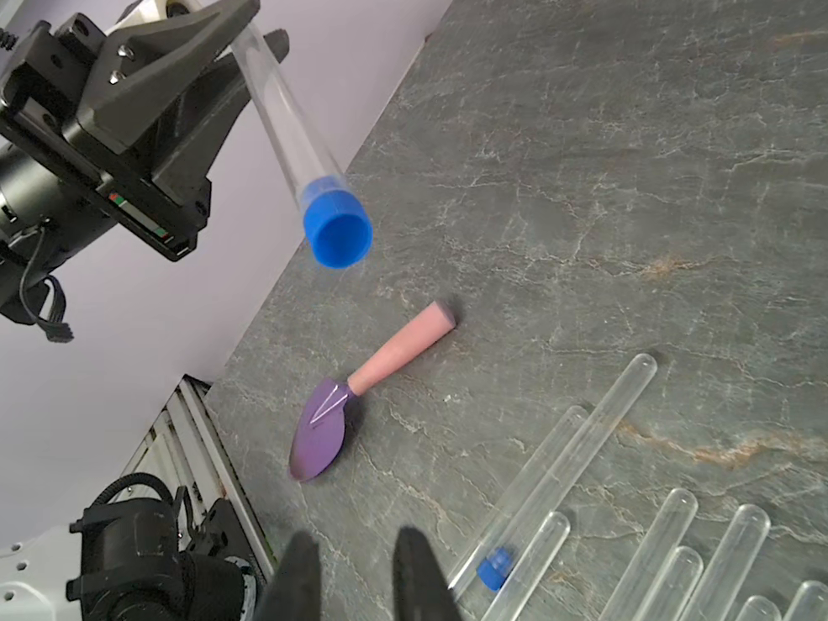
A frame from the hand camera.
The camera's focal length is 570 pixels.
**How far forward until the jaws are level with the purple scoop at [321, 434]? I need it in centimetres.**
30.4 cm.

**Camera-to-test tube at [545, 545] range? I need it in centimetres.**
32.9 cm.

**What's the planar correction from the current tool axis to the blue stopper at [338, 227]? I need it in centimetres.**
Left: 0.4 cm; up: 3.4 cm.

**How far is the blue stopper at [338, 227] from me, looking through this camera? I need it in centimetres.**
12.9 cm.

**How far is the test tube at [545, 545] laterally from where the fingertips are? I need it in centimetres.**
Right: 11.1 cm.

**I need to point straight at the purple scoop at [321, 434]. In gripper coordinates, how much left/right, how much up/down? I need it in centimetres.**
Left: 2.8 cm; down: 26.2 cm.

